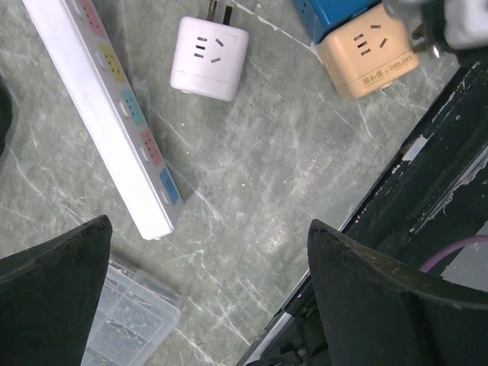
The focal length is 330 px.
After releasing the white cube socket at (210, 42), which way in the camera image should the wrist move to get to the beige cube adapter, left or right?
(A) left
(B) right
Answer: (B) right
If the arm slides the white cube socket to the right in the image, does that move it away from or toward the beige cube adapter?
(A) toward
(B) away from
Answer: (A) toward
